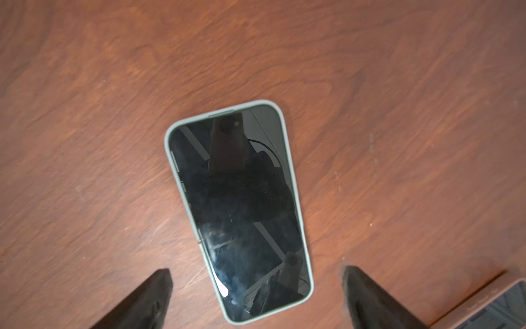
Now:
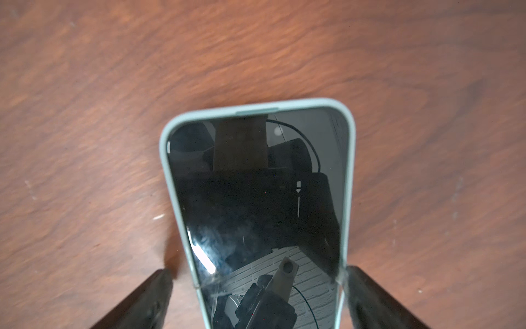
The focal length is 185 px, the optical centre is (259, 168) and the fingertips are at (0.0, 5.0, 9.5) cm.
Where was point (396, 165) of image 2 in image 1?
[324, 132]
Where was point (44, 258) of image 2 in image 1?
[90, 245]
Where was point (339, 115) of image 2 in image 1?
[272, 109]
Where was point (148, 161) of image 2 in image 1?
[158, 158]
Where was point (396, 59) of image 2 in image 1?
[304, 66]
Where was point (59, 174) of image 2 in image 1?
[99, 178]
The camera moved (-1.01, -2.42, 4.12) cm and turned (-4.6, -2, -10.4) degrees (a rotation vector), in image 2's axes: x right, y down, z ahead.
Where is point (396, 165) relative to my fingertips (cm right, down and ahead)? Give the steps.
Same point in image 1: (324, 132)
Lens distortion: small
Corrected for the turn = (324, 132) rotated by (4.6, 2, 10.4) degrees = (339, 129)
Shift in x = 339 − 396 = -57 px
Pixels from centre = 339 − 259 = 80 px
Depth = (focal length × move right − pixels from centre × move ahead) ÷ shift = (185 × (-1.01) − 80 × 4.12) ÷ (-57) = (-186.85 − 329.6) ÷ (-57) = -516.45 ÷ (-57) = 9.1 cm
Right of the camera = (x − centre x) × depth ÷ focal length = (396 − 259) × 9.1 ÷ 185 = 6.7 cm
Down from the camera = (y − centre y) × depth ÷ focal length = (165 − 168) × 9.1 ÷ 185 = -0.1 cm
From the fingertips = (right, down, depth) − fingertips = (6.7, -0.1, 9.1) − (0.0, 5.0, 9.5) = (6.7, -5.1, -0.4) cm
Would closing now pinch that exact spot? no
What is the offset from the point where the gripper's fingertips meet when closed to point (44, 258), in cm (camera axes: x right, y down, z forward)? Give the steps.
Same point in image 1: (90, 245)
Lens distortion: small
Corrected for the turn = (90, 245) rotated by (4.6, 2, 10.4) degrees = (96, 197)
Shift in y = 197 − 258 = -61 px
Pixels from centre = 197 − 168 = 29 px
Depth = (focal length × move down − pixels from centre × move ahead) ÷ shift = (185 × (-2.42) − 29 × 4.12) ÷ (-61) = (-447.7 − 119.48) ÷ (-61) = -567.18 ÷ (-61) = 9.3 cm
Right of the camera ≈ -10.9 cm
Down from the camera ≈ 4.3 cm
From the fingertips = (right, down, depth) − fingertips = (-10.9, 4.3, 9.3) − (0.0, 5.0, 9.5) = (-10.9, -0.7, -0.2) cm
Would closing now pinch that exact spot? no
